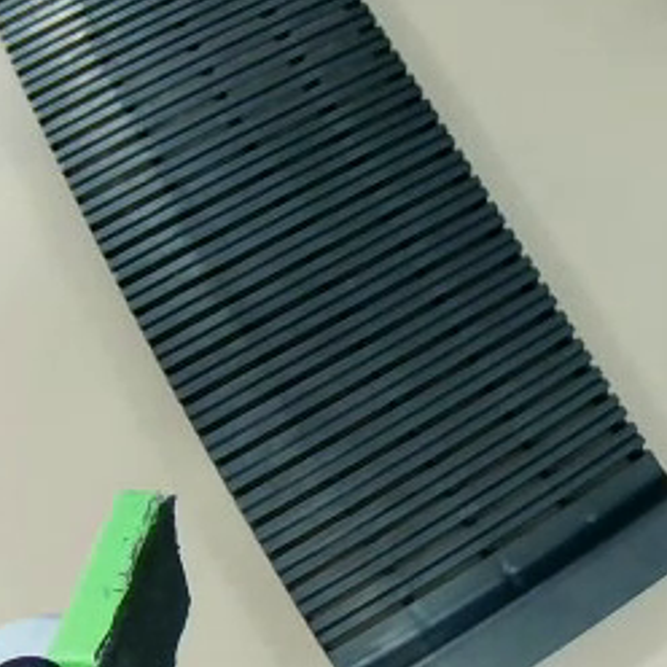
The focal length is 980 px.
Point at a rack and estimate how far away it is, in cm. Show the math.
Position in the image: (297, 272)
Edge pixels: (149, 341), (458, 150)
Apparent size = √((458 - 149)² + (341 - 150)²) = 363 px
Actual size ≈ 17.6 cm
Depth = focal length · actual size / apparent size = 980 · 17.6 / 363 = 47.5 cm
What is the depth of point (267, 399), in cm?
43.2
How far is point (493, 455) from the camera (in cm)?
43.8
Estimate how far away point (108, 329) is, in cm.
45.0
